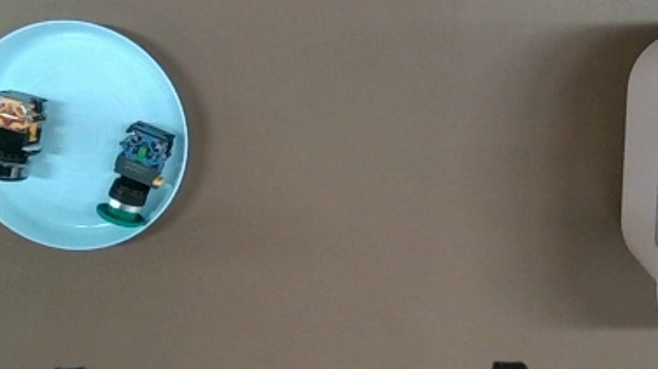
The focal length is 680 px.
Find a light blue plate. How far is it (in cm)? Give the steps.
Pixel: (100, 83)
Edge pixels: (70, 21), (70, 249)
Size in pixels = 249 − 21 = 228 px
Physical size ≈ 18.3 cm
Distance from the camera = focal length × physical size / size in pixels = 680 × 18.3 / 228 = 54.6 cm
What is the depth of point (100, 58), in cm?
53.4
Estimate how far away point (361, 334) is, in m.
0.57
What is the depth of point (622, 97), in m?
0.54
